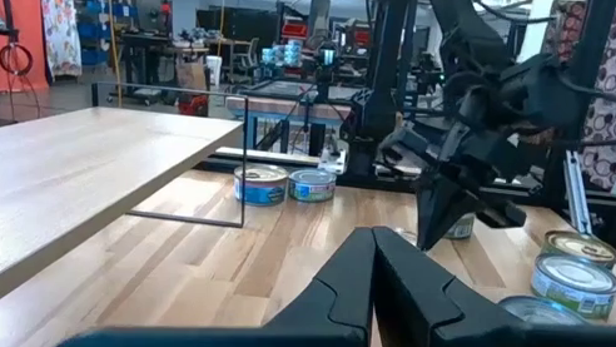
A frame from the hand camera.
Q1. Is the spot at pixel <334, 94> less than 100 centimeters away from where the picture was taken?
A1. No

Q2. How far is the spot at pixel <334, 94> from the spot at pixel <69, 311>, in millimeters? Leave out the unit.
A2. 1729

